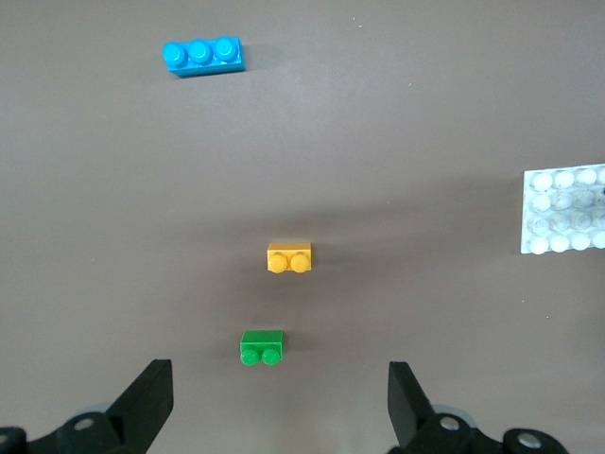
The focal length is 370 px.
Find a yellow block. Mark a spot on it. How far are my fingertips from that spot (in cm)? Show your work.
Where the fingertips would meet: at (282, 369), depth ≈ 16.4 cm
Yellow block: at (289, 258), depth ≈ 51.7 cm
Forward = object depth − fingertip depth = 51.7 − 16.4 = 35.3 cm
Right of the fingertips ≈ -1.2 cm
Down from the fingertips ≈ -2.4 cm
Straight-line distance = √(forward² + right² + down²) = √(35.3² + (-1.2)² + (-2.4)²) = 35.4 cm
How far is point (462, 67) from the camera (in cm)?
49.8
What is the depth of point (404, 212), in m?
0.544
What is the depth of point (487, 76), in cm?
50.2
